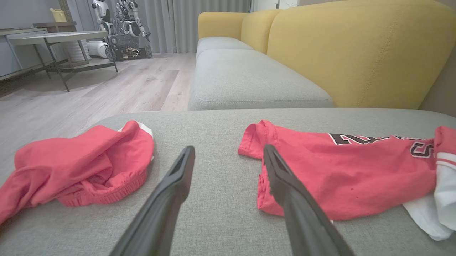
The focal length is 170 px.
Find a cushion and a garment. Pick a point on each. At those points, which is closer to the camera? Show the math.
Cushion: at (243, 80), depth ≈ 69.7 cm
Garment: at (84, 170), depth ≈ 20.2 cm
Depths: 20.2 < 69.7
Closer to the camera: garment
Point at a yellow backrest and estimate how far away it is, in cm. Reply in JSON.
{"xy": [368, 46], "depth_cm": 56.0}
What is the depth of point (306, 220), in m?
0.061
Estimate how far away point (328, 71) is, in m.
0.747
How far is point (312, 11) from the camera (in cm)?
89.4
